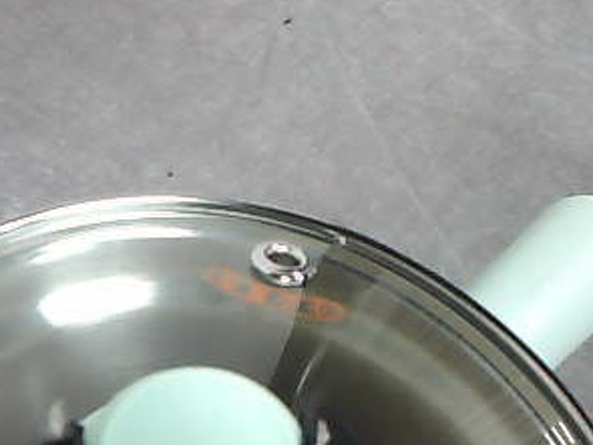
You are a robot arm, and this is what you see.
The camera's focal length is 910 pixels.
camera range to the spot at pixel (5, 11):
45.8cm
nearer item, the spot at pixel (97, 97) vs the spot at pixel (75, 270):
The spot at pixel (75, 270)
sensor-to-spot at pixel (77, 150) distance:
40.4cm
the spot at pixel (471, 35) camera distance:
48.4cm
